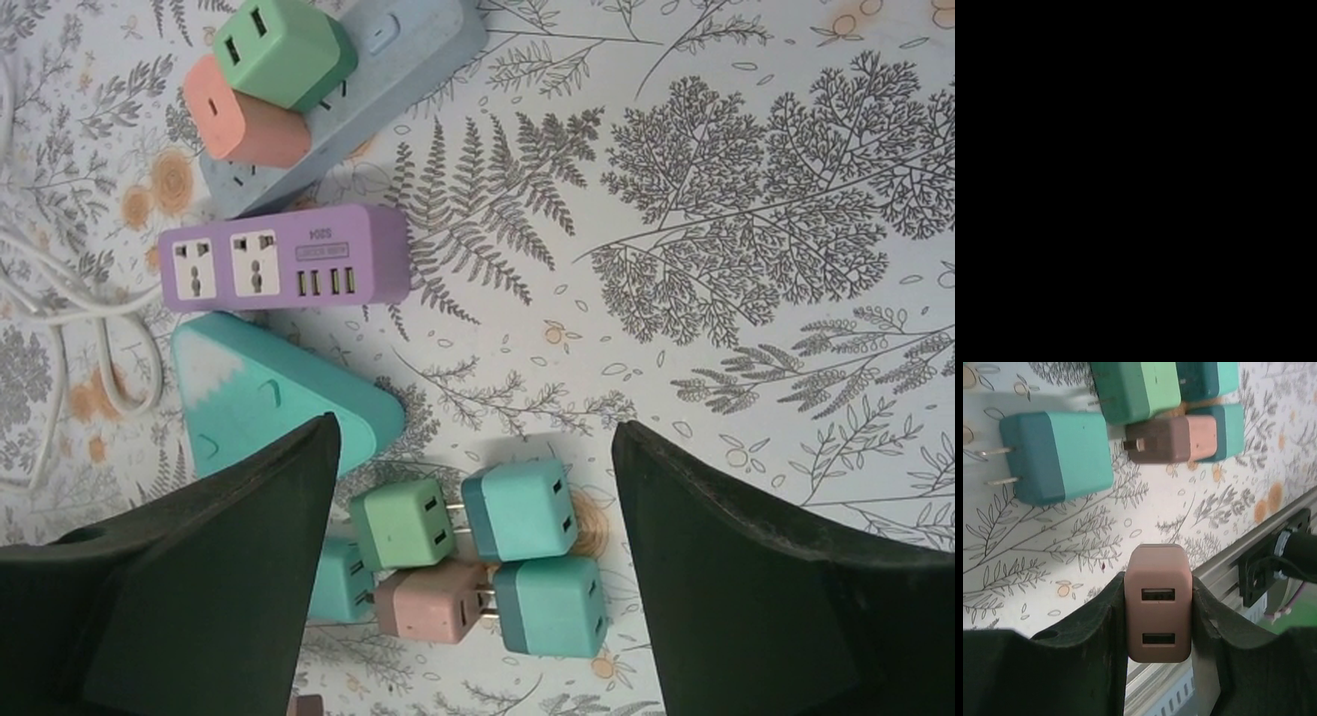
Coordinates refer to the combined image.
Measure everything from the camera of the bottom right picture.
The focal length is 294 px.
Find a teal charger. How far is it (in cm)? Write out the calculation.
Position in the image: (1058, 455)
Edges: (1008, 463), (1109, 448)
Apparent size = √((1109 − 1008)² + (463 − 448)²) = 102 px
Real size ≈ 4.9 cm
Depth = focal length × real size / apparent size = 294 × 4.9 / 102 = 14.1 cm
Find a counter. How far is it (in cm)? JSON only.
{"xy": [1010, 557], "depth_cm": 15.3}
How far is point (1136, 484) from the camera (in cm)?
20.5
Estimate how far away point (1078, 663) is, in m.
0.06
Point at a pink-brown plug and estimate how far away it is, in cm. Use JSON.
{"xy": [1158, 620], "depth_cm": 11.2}
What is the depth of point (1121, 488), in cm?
19.7
